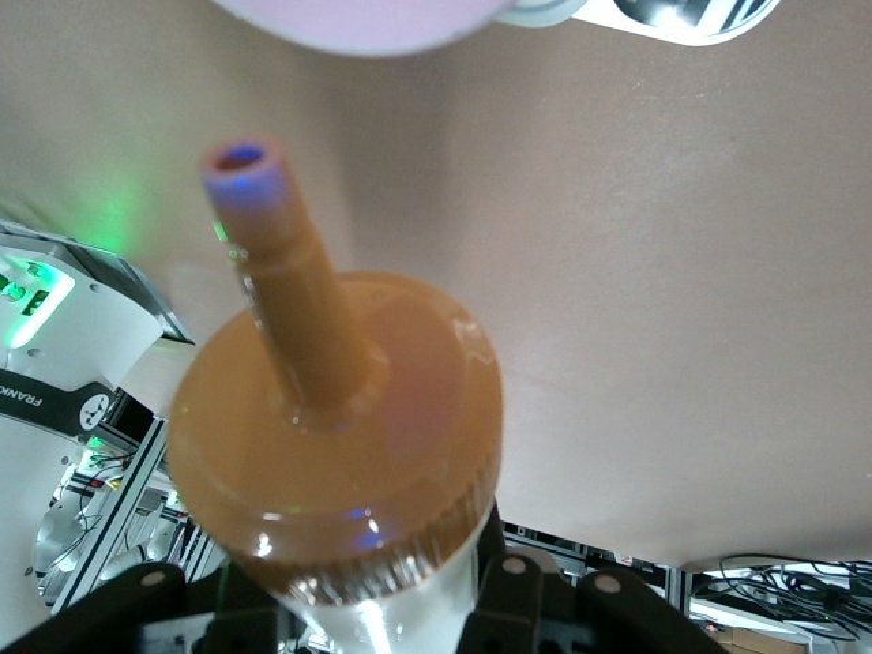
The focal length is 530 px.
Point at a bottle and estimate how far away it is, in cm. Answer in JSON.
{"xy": [334, 443], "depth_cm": 8.1}
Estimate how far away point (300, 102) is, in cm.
26.3
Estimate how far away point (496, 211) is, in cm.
29.5
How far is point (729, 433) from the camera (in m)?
0.470
